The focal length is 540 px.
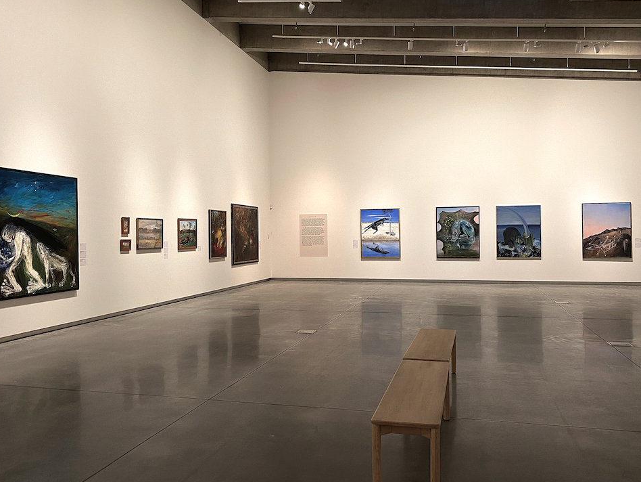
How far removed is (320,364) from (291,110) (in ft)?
55.4

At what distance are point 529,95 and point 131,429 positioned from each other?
20219mm

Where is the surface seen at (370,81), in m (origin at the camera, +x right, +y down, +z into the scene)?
(2.09, -6.62, 22.60)

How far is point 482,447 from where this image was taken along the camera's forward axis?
16.1 feet

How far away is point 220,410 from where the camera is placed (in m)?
6.03

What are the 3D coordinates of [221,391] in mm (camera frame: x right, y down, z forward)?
(-1231, 1870, 6754)

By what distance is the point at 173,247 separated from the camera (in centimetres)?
1583

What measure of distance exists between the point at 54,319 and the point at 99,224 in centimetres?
247

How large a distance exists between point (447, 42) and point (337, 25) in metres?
3.85

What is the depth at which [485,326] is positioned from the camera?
37.5 ft

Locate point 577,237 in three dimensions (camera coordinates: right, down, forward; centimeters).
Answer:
(978, -14, 2076)

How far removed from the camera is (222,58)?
18.9m

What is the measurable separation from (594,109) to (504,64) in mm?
3855

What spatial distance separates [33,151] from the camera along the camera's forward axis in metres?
10.8

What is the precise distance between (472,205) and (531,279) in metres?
3.64

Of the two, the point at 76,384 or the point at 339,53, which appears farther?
the point at 339,53

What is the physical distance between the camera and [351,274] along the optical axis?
22.8m

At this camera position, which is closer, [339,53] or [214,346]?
[214,346]

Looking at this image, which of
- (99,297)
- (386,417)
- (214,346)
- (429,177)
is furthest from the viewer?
(429,177)

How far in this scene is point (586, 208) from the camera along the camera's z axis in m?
20.7

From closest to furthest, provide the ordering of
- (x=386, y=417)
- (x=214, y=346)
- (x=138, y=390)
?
(x=386, y=417) < (x=138, y=390) < (x=214, y=346)

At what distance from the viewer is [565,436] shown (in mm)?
5176
